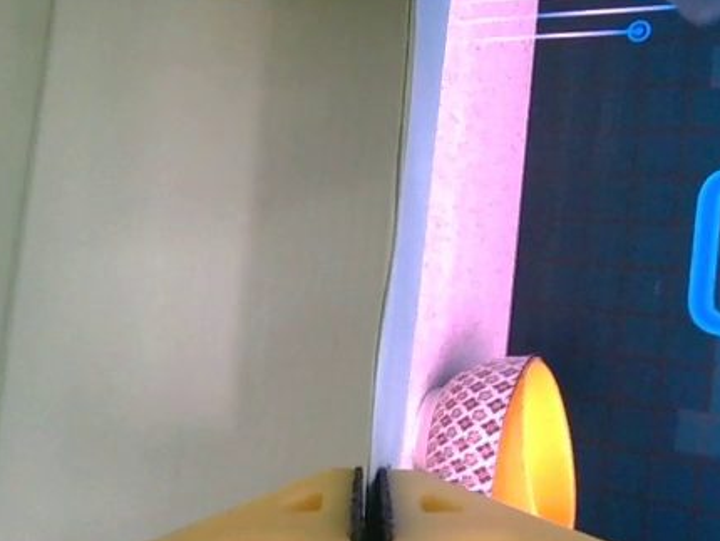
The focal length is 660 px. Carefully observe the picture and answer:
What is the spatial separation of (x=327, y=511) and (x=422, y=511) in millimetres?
11

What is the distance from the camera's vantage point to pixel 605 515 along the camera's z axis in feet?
1.80

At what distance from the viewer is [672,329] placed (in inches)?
20.71

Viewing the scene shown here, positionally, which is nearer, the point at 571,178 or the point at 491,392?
the point at 491,392

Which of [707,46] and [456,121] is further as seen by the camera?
[707,46]

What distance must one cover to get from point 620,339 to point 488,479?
25.1cm

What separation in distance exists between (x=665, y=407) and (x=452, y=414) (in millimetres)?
248

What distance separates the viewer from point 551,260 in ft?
1.86

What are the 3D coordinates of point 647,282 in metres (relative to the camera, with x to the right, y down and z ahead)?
(0.235, 0.009, 0.535)

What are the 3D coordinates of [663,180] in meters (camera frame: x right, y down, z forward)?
(0.247, -0.074, 0.528)

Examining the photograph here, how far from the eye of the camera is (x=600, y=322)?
1.806 ft

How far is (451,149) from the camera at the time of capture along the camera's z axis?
0.41m

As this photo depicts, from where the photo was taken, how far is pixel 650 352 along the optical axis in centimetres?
53.4

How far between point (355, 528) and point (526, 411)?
1.172 feet

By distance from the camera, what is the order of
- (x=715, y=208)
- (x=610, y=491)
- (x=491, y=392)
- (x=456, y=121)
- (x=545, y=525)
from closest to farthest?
(x=545, y=525), (x=491, y=392), (x=456, y=121), (x=715, y=208), (x=610, y=491)

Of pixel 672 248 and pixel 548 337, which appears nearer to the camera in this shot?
pixel 672 248

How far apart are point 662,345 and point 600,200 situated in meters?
0.13

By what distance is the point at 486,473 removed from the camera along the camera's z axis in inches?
13.76

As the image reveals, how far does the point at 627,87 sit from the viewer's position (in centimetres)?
54.0

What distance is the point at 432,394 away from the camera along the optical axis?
16.04 inches

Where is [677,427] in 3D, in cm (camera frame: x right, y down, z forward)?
(25.4, 12.6, 52.5)

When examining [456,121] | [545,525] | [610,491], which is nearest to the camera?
[545,525]

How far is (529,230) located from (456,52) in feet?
0.71
